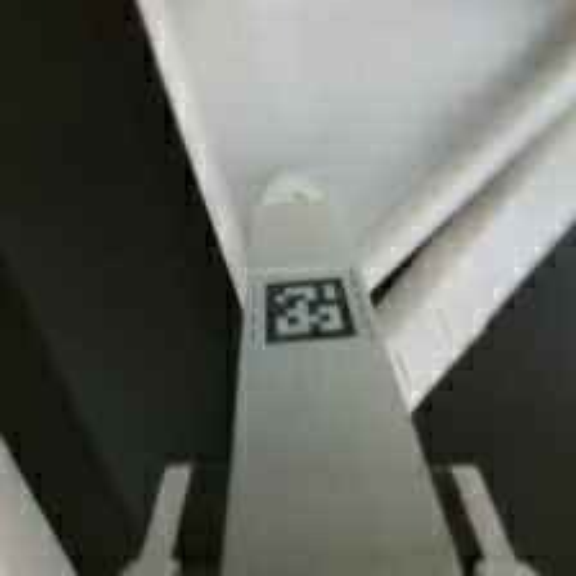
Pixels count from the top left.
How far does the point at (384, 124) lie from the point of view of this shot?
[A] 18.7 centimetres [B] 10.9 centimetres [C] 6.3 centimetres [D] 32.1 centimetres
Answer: A
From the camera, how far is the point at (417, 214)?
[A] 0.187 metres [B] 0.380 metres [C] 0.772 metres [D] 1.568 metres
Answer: A
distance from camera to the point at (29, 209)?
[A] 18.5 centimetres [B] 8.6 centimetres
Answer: A
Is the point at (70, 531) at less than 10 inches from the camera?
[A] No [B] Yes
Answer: B
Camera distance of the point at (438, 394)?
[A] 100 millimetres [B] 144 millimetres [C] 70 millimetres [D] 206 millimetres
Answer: D
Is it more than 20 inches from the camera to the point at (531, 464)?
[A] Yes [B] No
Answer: B
